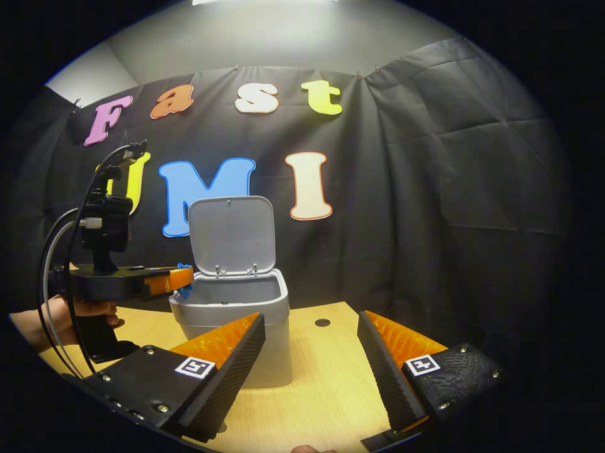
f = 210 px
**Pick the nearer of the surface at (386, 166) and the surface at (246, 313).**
surface at (246, 313)

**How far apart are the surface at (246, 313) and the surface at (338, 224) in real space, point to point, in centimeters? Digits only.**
57.2

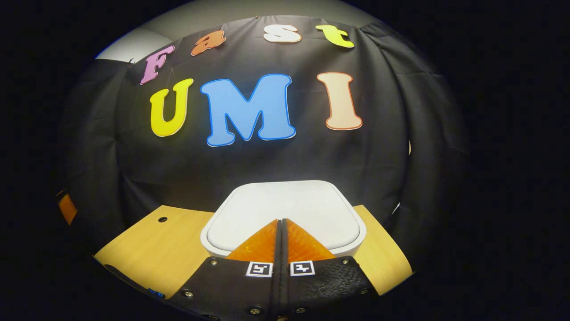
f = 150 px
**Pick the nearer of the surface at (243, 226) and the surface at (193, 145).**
surface at (243, 226)

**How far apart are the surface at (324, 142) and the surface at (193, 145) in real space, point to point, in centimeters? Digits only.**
51.8

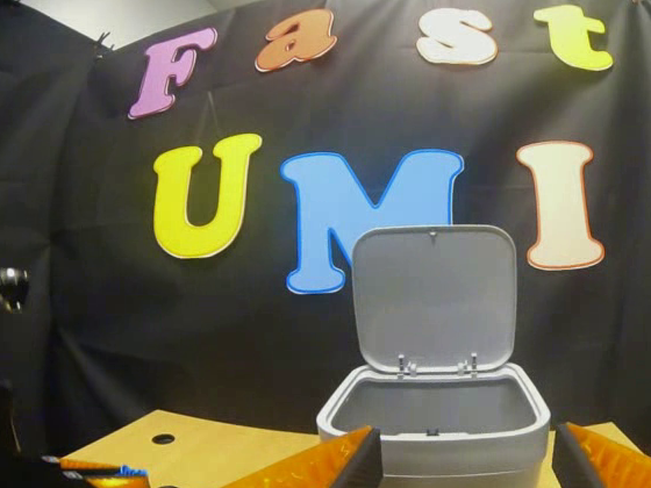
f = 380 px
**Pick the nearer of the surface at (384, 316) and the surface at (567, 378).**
surface at (384, 316)

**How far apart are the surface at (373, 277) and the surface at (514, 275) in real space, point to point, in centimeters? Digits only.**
16.7

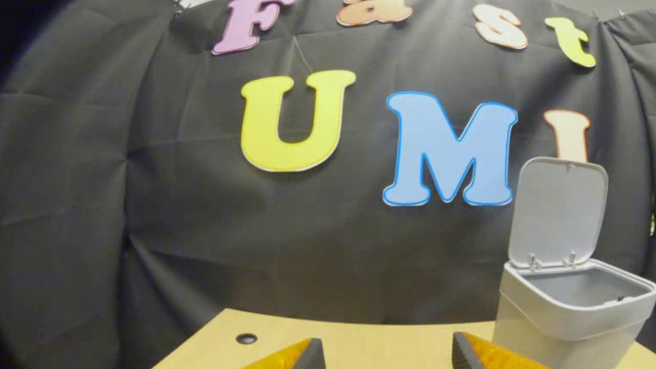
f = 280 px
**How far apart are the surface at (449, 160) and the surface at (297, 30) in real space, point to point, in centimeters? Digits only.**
69.2

